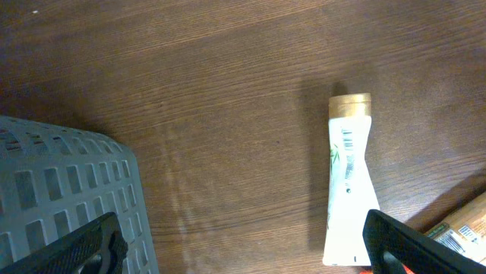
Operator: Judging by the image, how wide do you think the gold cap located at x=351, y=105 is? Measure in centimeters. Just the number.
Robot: 2.6
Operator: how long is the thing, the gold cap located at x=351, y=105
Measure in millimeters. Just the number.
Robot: 48
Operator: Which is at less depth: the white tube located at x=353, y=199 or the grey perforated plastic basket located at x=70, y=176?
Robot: grey perforated plastic basket
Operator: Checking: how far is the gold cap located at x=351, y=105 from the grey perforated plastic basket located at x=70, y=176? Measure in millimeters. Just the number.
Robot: 299
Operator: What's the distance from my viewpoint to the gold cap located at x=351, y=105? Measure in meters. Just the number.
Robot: 0.291
